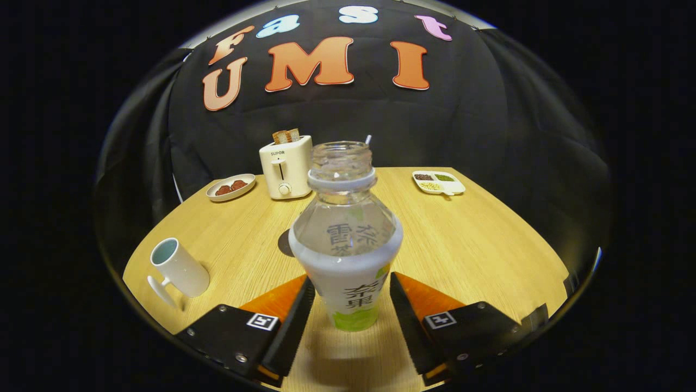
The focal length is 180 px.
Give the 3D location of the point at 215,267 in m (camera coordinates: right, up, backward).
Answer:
(-0.242, -0.130, -0.224)

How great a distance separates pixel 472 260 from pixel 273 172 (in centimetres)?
45.0

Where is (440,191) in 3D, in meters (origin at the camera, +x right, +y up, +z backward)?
(0.222, 0.032, -0.416)

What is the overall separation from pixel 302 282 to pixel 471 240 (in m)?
0.287

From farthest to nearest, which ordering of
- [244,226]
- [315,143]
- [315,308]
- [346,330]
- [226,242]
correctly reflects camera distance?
1. [315,143]
2. [244,226]
3. [226,242]
4. [315,308]
5. [346,330]

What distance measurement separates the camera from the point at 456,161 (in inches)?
24.71

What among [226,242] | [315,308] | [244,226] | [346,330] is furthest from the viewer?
[244,226]

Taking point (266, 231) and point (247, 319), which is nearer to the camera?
point (247, 319)

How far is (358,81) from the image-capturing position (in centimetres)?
48.1

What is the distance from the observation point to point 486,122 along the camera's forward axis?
522 mm

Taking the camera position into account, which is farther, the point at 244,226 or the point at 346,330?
the point at 244,226

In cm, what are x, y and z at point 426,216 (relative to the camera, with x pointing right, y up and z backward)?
(14.9, -3.2, -34.1)

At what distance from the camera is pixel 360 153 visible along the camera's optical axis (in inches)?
3.08

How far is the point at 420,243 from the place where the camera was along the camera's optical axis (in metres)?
0.273

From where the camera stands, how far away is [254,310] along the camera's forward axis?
77 millimetres

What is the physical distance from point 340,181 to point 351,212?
1.8 centimetres

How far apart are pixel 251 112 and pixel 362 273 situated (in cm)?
77.4

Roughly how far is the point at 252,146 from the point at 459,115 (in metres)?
0.859

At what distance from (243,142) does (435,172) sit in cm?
76.8

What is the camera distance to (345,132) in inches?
23.27

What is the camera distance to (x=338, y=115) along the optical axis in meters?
0.556

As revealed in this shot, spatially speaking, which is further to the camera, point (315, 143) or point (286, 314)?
point (315, 143)

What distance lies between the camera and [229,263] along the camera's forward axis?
0.776 ft
